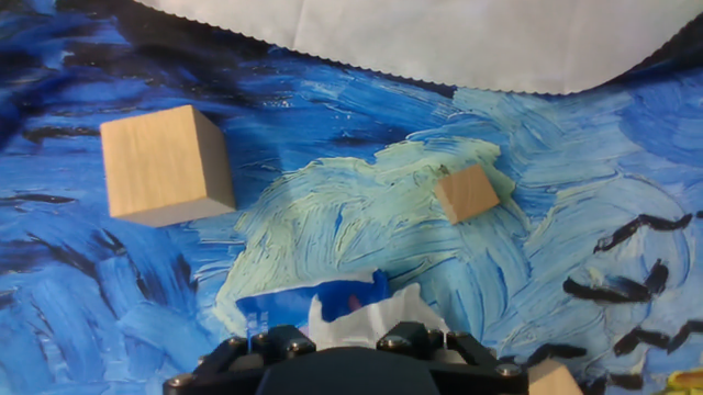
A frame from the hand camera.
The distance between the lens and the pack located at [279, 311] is 298 millimeters.
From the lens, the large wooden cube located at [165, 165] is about 296 millimeters away.
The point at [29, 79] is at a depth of 366 millimeters.
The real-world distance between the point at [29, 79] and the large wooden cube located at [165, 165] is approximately 159 millimeters.
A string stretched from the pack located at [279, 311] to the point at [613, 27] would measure 299 millimeters.
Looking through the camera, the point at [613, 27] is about 351 millimeters away.
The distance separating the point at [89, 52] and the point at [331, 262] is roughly 238 millimeters.
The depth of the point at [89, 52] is 369 millimeters.
